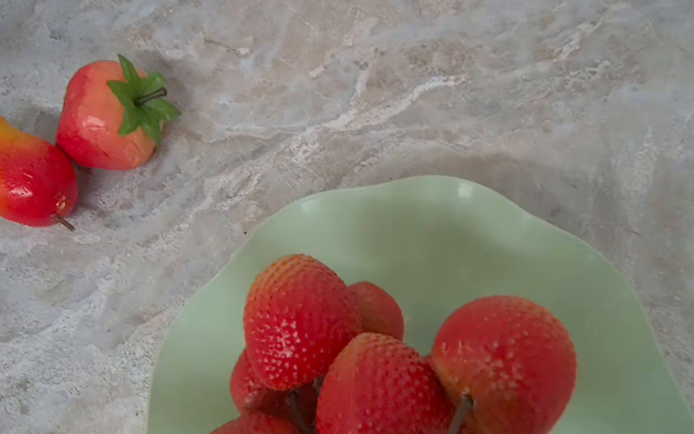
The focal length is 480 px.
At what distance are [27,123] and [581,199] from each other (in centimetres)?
36.1

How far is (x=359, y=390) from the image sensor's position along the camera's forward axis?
0.105 m

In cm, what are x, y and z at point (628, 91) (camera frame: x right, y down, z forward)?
(17.4, -7.2, 29.7)

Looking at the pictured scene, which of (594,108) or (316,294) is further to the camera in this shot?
(594,108)

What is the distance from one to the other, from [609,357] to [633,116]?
0.524ft

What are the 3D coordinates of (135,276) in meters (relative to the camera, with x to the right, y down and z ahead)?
(-0.126, 0.034, 0.294)

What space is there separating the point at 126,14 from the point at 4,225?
6.24 inches

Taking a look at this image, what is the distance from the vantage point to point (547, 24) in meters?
0.319

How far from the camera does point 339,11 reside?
342mm

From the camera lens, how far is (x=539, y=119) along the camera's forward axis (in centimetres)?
29.7

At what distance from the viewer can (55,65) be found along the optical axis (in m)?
0.355

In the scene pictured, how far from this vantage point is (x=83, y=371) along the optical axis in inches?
10.96

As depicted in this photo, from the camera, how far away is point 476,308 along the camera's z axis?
0.398 ft

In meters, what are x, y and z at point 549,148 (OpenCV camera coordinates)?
(0.123, -0.037, 0.290)

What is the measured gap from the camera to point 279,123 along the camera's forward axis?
1.042ft

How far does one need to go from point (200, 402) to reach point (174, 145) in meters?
0.165

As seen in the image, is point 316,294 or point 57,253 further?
point 57,253

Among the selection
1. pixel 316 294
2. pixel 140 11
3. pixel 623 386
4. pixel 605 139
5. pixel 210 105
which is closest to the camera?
pixel 316 294

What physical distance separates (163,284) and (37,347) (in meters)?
0.079

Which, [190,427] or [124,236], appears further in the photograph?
[124,236]

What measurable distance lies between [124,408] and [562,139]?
29.2 centimetres

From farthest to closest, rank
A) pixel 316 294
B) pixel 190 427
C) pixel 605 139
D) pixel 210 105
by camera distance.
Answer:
pixel 210 105 > pixel 605 139 > pixel 190 427 > pixel 316 294

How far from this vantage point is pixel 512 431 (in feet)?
0.354
